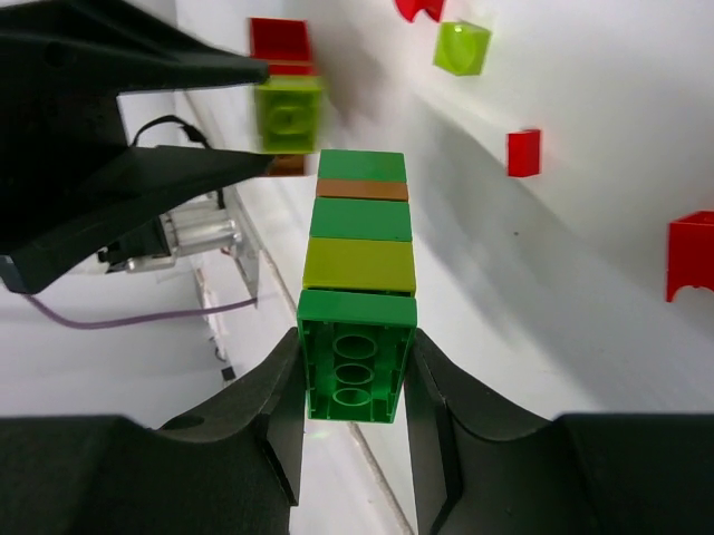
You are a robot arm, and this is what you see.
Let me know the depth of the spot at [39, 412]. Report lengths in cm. 122.1
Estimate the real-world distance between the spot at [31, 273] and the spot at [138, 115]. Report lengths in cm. 73.9
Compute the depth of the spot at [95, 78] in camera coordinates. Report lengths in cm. 15.7
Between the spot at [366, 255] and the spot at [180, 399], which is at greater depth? spot at [180, 399]
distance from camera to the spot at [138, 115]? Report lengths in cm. 78.7
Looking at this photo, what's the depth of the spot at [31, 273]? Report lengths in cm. 16.6
